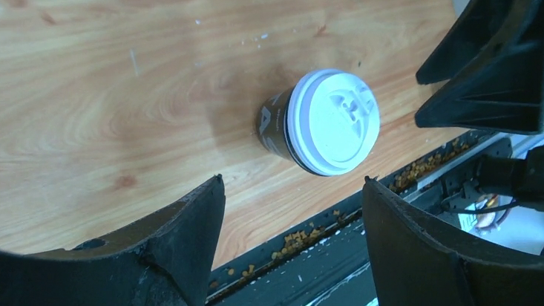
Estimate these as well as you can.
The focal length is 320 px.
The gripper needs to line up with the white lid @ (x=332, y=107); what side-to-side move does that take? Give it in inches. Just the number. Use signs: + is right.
1.2

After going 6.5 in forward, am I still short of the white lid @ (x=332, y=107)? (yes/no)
No

